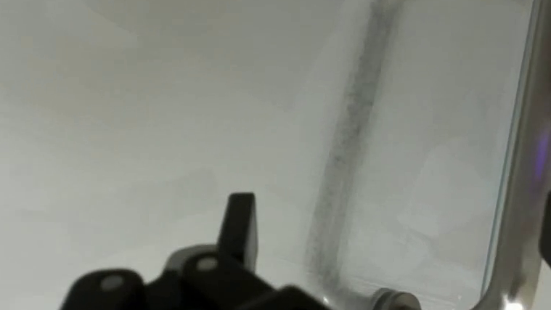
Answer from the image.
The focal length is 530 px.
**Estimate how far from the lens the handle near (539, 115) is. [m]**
0.230 metres

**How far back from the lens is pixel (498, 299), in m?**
0.216 metres

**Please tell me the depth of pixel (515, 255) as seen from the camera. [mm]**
218 millimetres

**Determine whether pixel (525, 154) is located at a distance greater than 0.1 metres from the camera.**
Yes

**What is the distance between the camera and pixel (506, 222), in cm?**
22.4 centimetres

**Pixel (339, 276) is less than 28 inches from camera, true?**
Yes

